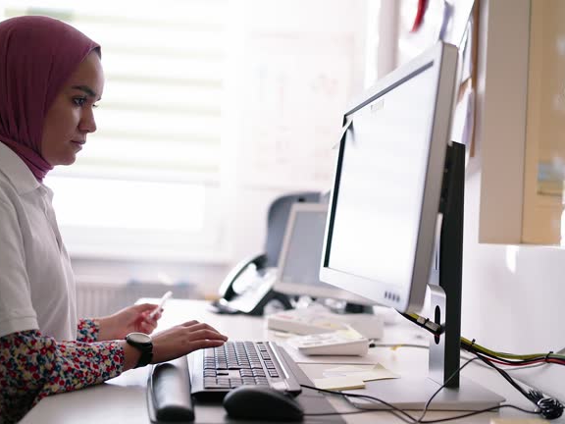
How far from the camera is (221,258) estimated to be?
3192 millimetres

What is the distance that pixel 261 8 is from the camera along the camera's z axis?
3260 millimetres

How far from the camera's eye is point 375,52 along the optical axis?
240 cm

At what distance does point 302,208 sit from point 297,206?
0.02 m

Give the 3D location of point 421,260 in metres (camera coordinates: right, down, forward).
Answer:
(0.17, 0.06, 0.75)

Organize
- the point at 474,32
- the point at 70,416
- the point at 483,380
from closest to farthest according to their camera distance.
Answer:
the point at 70,416 < the point at 483,380 < the point at 474,32

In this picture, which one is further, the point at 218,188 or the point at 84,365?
the point at 218,188

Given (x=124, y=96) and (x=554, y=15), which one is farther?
(x=124, y=96)

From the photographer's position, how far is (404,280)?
2.55 ft

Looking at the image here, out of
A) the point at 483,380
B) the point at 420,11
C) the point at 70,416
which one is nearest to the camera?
the point at 70,416

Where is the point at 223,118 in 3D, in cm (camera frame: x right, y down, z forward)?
(-32, -51, 329)

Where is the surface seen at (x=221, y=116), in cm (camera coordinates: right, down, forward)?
(-33, -52, 329)

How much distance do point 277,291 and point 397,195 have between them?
3.73ft

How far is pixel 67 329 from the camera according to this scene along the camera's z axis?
3.58ft

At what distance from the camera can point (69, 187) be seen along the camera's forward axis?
3229 mm

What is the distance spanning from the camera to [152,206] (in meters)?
3.29

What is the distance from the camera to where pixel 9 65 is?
1.10m

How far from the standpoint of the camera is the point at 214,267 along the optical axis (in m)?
3.23

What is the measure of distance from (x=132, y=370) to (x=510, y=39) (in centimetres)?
100

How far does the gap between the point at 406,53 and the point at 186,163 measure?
153 cm

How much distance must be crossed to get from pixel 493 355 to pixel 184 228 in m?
2.46

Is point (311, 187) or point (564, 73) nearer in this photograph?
point (564, 73)

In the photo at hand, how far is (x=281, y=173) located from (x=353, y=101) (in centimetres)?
212
